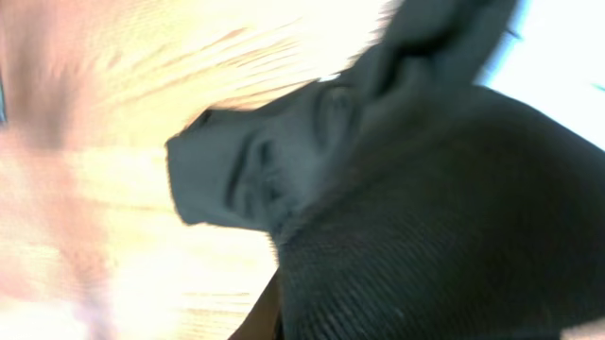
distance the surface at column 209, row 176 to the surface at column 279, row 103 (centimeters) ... 10.9
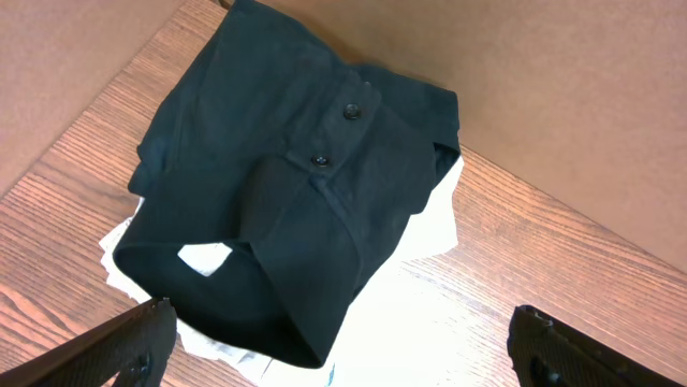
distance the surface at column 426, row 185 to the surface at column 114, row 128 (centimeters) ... 34.3
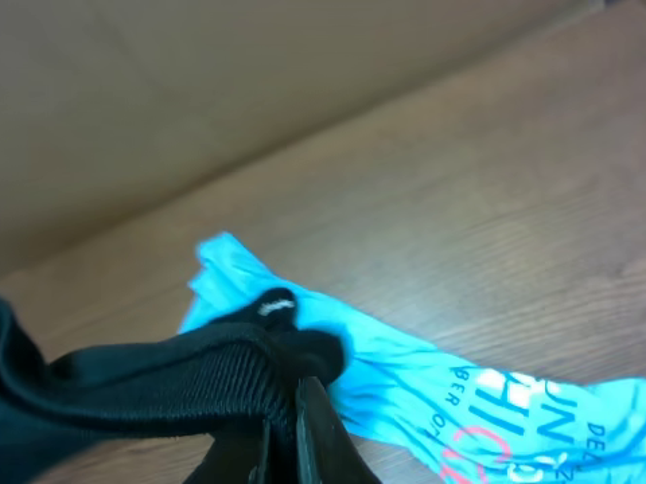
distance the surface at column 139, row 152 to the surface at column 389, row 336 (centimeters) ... 44.5
